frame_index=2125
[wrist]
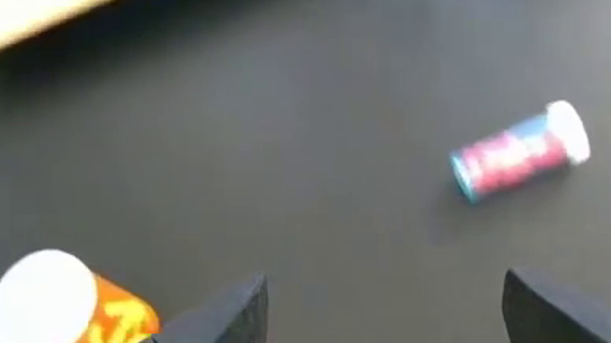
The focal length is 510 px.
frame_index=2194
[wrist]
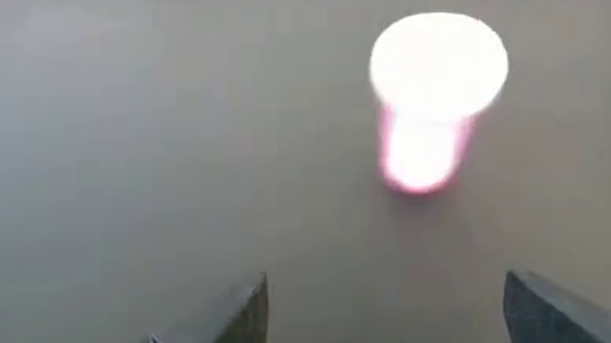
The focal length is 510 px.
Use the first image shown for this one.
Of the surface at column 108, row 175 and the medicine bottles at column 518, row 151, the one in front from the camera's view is the medicine bottles at column 518, row 151.
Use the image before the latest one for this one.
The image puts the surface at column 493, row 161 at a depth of 0.25 m.
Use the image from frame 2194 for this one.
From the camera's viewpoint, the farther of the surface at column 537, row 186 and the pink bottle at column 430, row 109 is the surface at column 537, row 186.
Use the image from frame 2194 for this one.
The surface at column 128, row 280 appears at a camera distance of 0.17 m.
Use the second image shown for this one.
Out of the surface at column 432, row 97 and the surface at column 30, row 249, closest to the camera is the surface at column 432, row 97.
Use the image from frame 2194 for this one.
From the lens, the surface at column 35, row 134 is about 0.20 m away.
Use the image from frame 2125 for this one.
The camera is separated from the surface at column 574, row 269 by 0.23 m.
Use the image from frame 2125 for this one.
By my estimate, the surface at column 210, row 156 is 0.33 m from the camera.
